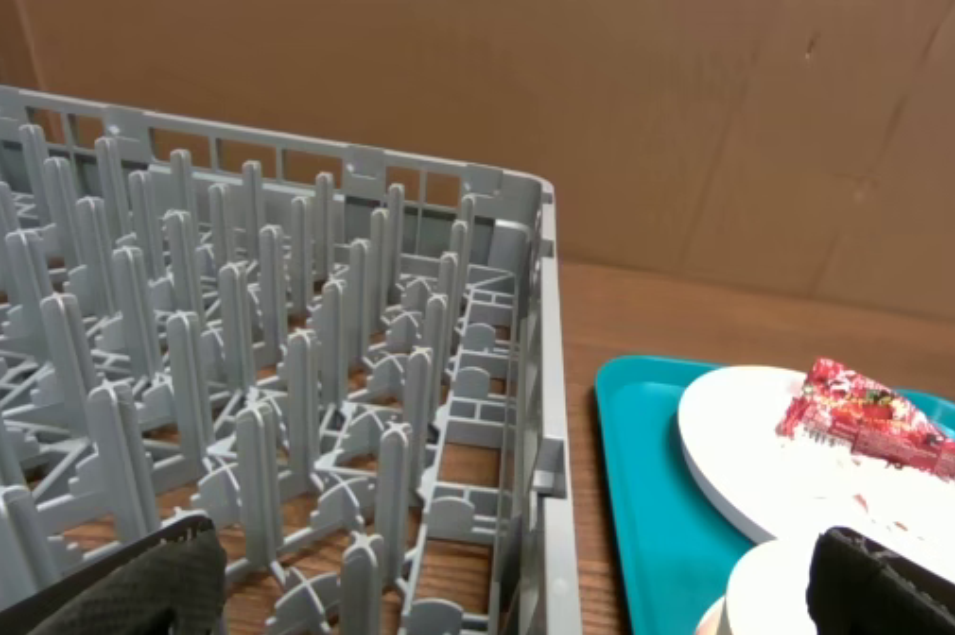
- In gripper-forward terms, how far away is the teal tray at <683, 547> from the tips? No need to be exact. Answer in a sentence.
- The forward distance from the fingertips along the approach axis to the teal tray at <683, 547> is 6 inches.
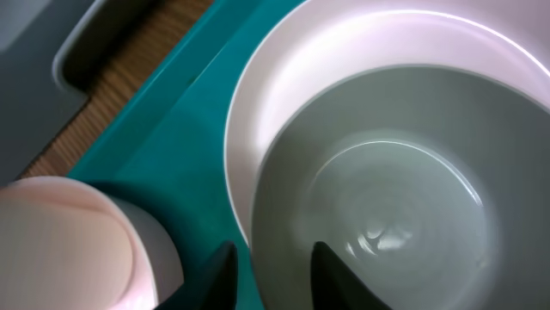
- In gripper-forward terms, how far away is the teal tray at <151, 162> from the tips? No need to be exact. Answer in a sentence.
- The forward distance from the fingertips along the approach axis to the teal tray at <151, 162> is 3 inches.
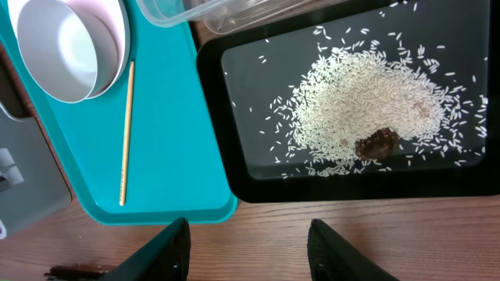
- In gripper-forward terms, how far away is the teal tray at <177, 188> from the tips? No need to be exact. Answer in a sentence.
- The forward distance from the fingertips along the approach axis to the teal tray at <177, 188> is 9 inches.
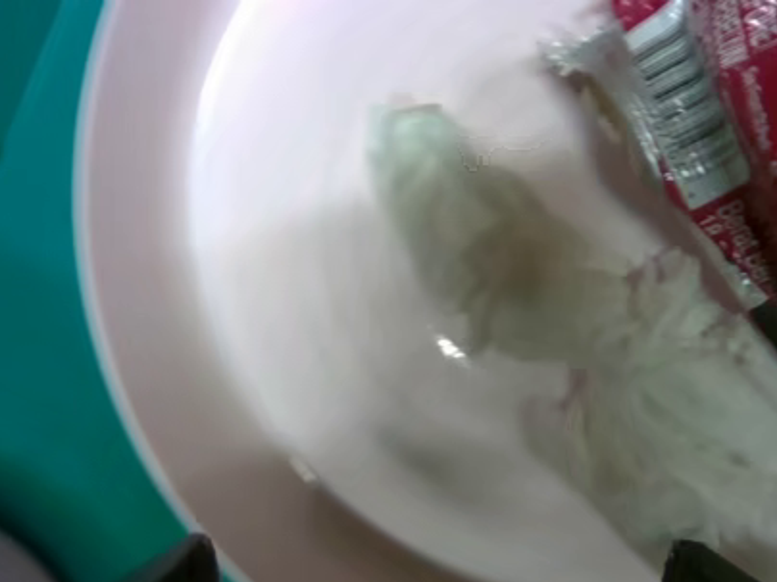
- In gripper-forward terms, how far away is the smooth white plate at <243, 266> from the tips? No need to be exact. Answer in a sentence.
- The forward distance from the fingertips along the approach axis to the smooth white plate at <243, 266> is 2 inches.
